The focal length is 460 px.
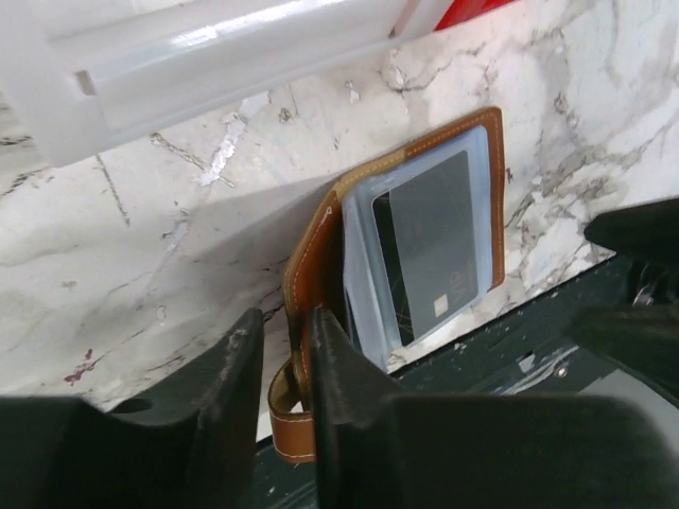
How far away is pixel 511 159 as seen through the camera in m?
0.247

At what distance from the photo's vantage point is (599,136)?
0.935ft

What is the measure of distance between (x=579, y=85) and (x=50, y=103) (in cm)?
26.1

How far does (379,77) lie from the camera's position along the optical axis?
18.3cm

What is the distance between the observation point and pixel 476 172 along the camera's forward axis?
0.221 meters

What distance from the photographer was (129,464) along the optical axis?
3.8cm

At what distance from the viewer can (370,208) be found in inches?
7.46

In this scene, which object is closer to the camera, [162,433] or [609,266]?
[162,433]

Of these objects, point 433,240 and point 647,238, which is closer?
point 647,238

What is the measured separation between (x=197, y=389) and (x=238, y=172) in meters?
0.101

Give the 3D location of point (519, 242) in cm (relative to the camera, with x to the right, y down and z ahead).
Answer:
(10.6, -0.7, 27.9)

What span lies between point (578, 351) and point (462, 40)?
0.914 feet

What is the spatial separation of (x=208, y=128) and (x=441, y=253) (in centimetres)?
12.4

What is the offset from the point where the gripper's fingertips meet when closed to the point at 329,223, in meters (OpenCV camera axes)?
(0.012, -0.033, 0.032)

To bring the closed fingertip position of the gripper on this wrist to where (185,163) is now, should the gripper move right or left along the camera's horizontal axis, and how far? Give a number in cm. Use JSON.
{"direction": "left", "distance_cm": 3.6}

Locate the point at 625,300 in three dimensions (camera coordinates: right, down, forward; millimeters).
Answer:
(236, 38, 392)

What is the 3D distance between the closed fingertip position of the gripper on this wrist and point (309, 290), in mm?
24

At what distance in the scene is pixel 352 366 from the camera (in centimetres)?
9.4

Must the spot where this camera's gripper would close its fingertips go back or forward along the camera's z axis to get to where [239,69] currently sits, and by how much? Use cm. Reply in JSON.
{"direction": "back", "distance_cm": 3.1}

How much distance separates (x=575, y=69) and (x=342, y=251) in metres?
0.169

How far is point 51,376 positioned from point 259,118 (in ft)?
0.379

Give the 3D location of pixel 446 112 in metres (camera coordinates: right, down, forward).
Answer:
(0.047, -0.064, 0.210)

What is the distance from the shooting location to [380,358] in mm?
220

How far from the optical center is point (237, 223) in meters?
0.170

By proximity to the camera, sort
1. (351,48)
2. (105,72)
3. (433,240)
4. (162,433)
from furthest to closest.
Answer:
(433,240), (351,48), (105,72), (162,433)

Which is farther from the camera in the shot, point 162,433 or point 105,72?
point 105,72

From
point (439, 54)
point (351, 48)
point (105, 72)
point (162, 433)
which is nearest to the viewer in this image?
point (162, 433)
